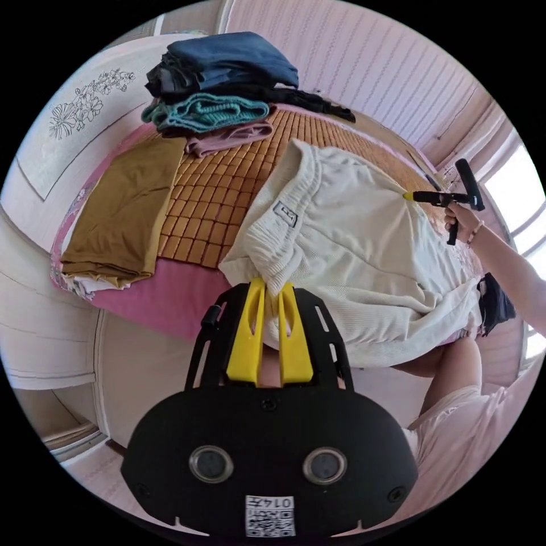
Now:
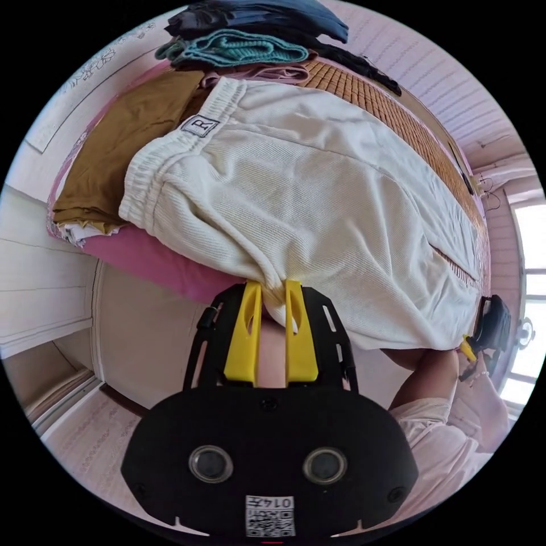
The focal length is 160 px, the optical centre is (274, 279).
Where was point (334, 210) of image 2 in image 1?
[310, 248]
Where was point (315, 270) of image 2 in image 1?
hidden
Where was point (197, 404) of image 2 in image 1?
on the gripper
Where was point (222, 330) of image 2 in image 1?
on the gripper
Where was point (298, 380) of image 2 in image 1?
on the gripper
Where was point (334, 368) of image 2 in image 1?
on the gripper
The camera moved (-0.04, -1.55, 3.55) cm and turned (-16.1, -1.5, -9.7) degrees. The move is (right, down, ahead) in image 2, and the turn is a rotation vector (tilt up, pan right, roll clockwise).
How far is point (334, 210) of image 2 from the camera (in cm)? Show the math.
Match in image 1: (310, 248)
Lens distortion: too large to triangulate
Estimated depth ≈ 17.1 cm
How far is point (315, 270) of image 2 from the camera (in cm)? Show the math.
Match in image 1: hidden, so can't triangulate
Estimated depth ≈ 16.1 cm
